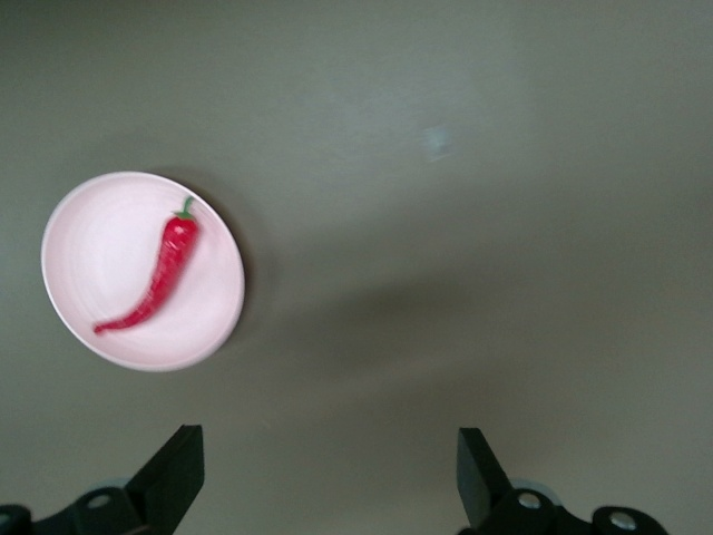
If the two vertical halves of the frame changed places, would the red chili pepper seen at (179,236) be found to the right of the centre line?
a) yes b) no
a) yes
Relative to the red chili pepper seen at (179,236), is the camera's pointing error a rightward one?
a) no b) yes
b) yes
